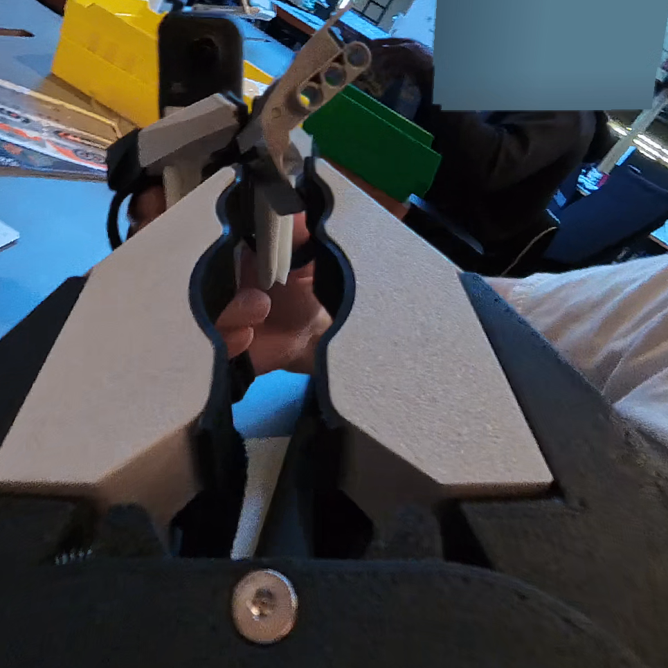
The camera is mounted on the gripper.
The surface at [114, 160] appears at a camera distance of 20.2 cm.
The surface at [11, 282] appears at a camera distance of 31.9 cm.
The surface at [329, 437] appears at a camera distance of 8.1 cm.
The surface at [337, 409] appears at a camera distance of 7.6 cm.
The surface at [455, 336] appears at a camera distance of 8.7 cm.
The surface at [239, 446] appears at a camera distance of 33.6 cm.
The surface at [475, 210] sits 118.8 cm from the camera.
